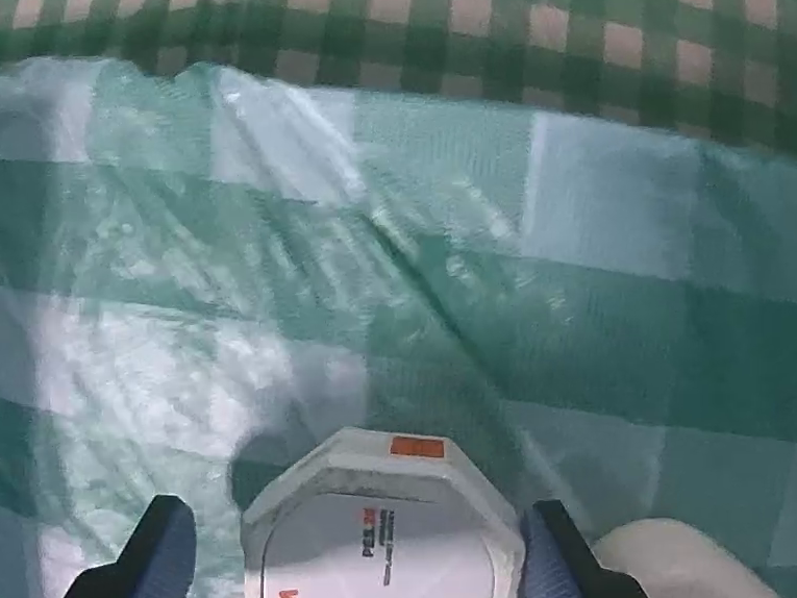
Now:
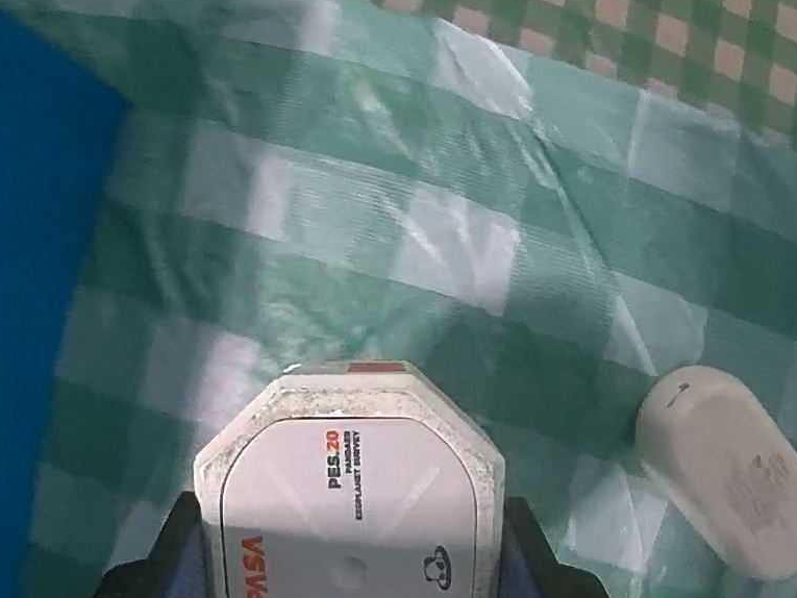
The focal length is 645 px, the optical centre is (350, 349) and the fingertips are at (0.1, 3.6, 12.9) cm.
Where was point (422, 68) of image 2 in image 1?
[199, 153]
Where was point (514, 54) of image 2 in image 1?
[331, 104]
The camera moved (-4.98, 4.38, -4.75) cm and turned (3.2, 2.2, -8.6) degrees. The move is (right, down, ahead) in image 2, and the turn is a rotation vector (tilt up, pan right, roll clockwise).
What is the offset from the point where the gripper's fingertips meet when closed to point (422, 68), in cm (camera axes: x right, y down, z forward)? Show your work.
In image 1: (199, 153)
Lens distortion: noticeable, but triangulation still works here
Without the rotation = (199, 153) rotated by (-3.2, -2.2, 8.6) degrees = (204, 168)
Parallax in x = 204 − 422 = -218 px
Pixels from centre = 204 − 350 = -146 px
Depth = (focal length × move right − pixels from centre × move ahead) / parallax = (645 × (-4.98) − (-146) × (-4.75)) / (-218) = (-3212.1 − 693.5) / (-218) = -3905.6 / (-218) = 17.9 cm
Right of the camera ≈ 2.1 cm
Down from the camera ≈ -8.4 cm
Offset = (right, down, depth) − fingertips = (2.1, -8.4, 17.9) − (0.1, 3.6, 12.9) = (2.0, -12.0, 5.0) cm
Is that point where the fingertips would close? no
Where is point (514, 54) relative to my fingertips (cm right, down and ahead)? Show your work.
In image 1: (331, 104)
Lens distortion: too large to triangulate
Depth by eye ≈ 17.0 cm
Right of the camera ≈ 4.8 cm
Down from the camera ≈ -8.6 cm
Offset = (right, down, depth) − fingertips = (4.8, -8.6, 17.0) − (0.1, 3.6, 12.9) = (4.7, -12.2, 4.1) cm
Is that point where the fingertips would close? no
